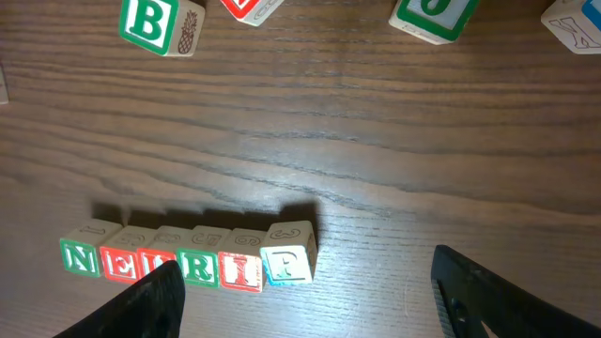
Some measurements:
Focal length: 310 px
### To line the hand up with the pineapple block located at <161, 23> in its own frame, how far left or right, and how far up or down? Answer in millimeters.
Move 71 millimeters to the left and 74 millimeters up.

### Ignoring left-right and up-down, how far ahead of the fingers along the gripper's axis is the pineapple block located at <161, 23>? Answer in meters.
Approximately 0.102 meters.

